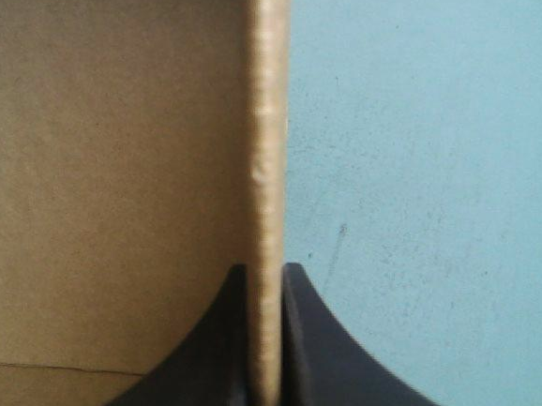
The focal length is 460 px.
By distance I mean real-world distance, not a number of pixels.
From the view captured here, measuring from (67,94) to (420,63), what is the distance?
0.383 metres

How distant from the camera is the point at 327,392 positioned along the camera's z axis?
0.224ft

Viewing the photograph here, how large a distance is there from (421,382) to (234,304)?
34.6 cm

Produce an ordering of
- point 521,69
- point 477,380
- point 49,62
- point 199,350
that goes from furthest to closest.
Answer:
point 521,69
point 477,380
point 49,62
point 199,350

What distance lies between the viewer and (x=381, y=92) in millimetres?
443

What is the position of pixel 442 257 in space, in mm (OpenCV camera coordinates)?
(150, 47, 418)

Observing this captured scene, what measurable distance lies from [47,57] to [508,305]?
40.9 centimetres

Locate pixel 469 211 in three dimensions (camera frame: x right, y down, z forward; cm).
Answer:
(18.0, 0.7, 43.1)

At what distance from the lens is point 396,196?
423 mm

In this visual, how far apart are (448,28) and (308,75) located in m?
0.158

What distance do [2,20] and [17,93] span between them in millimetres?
24

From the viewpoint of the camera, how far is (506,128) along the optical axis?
1.491ft

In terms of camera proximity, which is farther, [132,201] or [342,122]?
[342,122]

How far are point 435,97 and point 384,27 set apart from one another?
0.284ft

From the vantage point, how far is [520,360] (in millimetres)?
409

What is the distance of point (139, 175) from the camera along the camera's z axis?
0.536ft

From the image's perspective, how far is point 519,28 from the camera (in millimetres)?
480

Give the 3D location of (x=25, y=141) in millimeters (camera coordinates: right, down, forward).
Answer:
(-86, -22, 161)

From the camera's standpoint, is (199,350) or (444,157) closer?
(199,350)

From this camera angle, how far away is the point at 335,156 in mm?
423

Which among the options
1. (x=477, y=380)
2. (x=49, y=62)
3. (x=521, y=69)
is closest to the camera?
(x=49, y=62)

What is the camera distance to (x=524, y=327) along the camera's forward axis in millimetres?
415
